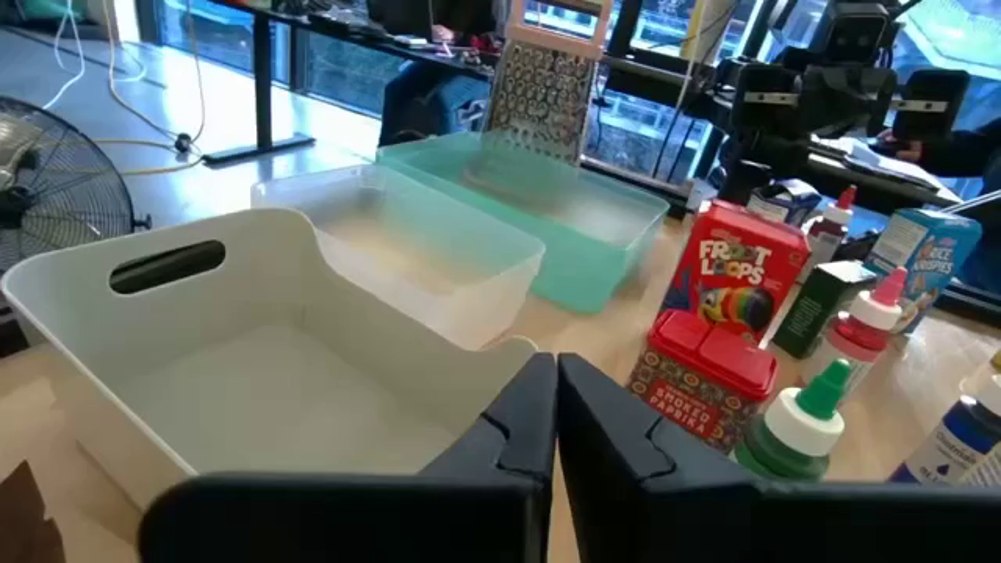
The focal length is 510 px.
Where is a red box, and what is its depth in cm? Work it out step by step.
Position in the image: (745, 255)
Edge pixels: (684, 251), (788, 290)
Size in pixels = √((788 - 684)² + (290 - 251)²) = 111 px
True size ≈ 7.2 cm
Distance from the camera = focal length × true size / size in pixels = 510 × 7.2 / 111 = 33.1 cm
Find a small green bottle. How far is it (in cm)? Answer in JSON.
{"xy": [790, 435], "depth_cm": 21.1}
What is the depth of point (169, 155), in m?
2.570
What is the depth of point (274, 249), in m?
0.298
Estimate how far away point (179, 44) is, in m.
4.057
